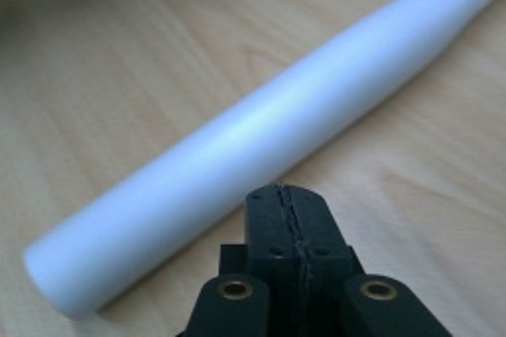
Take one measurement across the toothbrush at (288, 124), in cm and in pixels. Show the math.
Real size ≈ 2.5 cm
Edges: (261, 87), (309, 154)
Apparent size = √((309 − 261)² + (154 − 87)²) = 82 px
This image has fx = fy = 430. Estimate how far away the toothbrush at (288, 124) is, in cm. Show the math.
Depth = focal length × real size ÷ apparent size = 430 × 2.5 ÷ 82 = 13.1 cm
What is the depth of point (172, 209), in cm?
12.0
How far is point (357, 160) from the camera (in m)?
0.130
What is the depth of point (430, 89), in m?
0.136
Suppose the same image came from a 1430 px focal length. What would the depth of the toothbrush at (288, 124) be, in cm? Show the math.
Depth = focal length × real size ÷ apparent size = 1430 × 2.5 ÷ 82 = 43.6 cm
